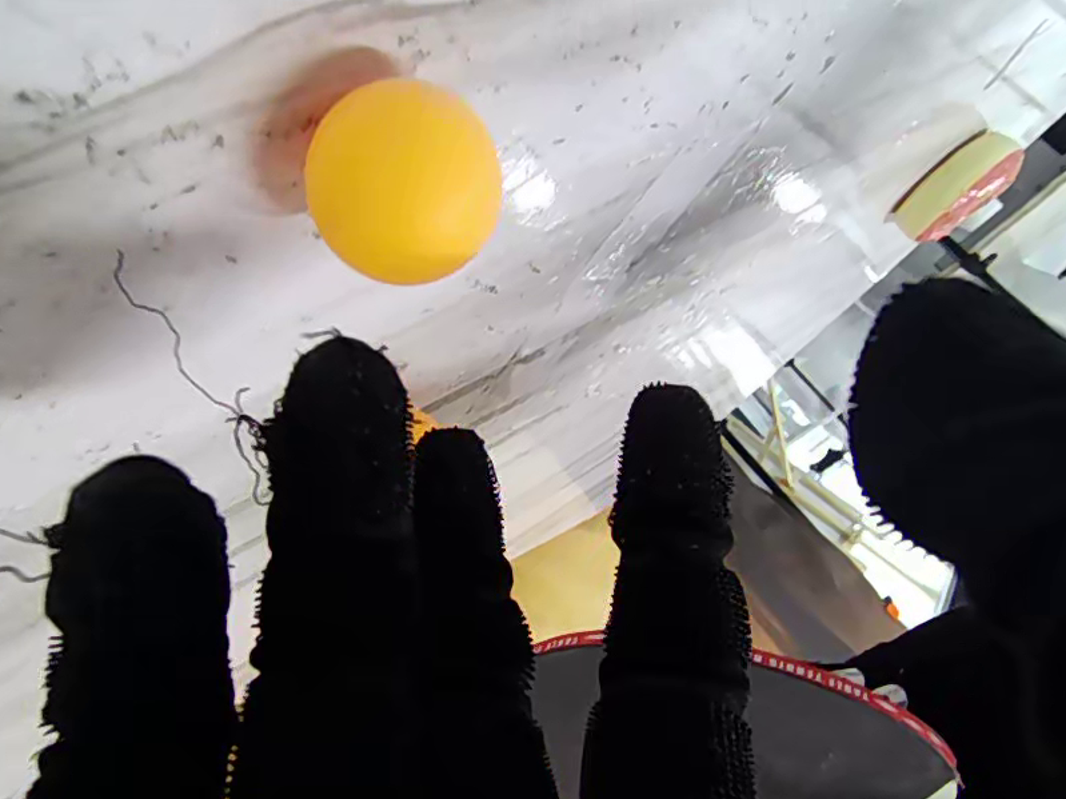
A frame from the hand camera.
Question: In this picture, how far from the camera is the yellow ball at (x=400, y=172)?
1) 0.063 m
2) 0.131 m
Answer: 2

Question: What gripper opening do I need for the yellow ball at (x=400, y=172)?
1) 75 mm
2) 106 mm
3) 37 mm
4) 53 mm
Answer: 3

